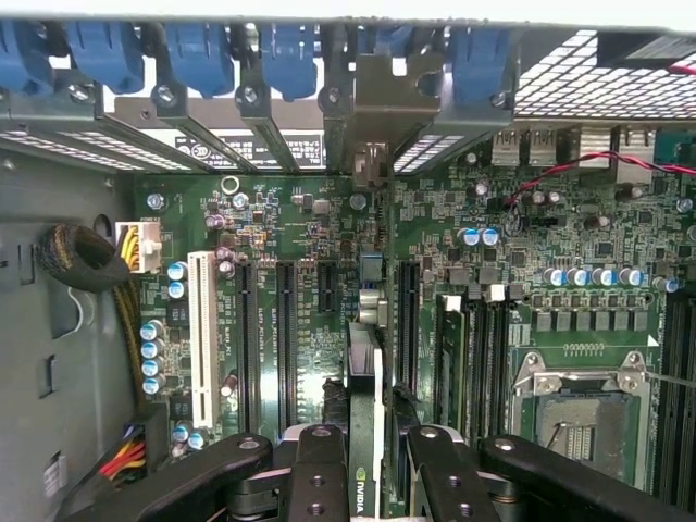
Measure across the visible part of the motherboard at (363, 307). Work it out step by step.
Real size ≈ 27.4 cm
Endpoints: (141, 292), (665, 329)
Apparent size = √((665 − 141)² + (329 − 292)²) = 525 px
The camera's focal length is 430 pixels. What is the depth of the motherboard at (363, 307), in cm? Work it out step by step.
Distance from the camera = focal length × real size ÷ apparent size = 430 × 27.4 ÷ 525 = 22.4 cm
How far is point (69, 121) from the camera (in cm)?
10.4
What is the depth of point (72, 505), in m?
0.162
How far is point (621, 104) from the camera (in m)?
0.160
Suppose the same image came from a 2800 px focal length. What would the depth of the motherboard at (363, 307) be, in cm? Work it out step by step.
Distance from the camera = focal length × real size ÷ apparent size = 2800 × 27.4 ÷ 525 = 146.1 cm
